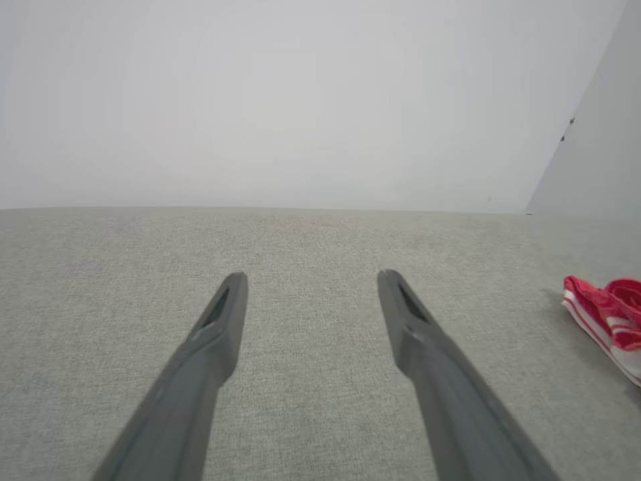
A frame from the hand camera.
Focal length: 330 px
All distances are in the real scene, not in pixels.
1. distance point (260,218) and point (471,297)
No need to be exact.
About 24 cm.
2. In this picture, how far from the camera is point (471,297)? No need to be exact.
About 30 cm.
3. At what distance from the camera does point (180,112) appear? No need to be exact.
About 50 cm.
4. which one is more distant point (356,162) or point (336,312)
Point (356,162).
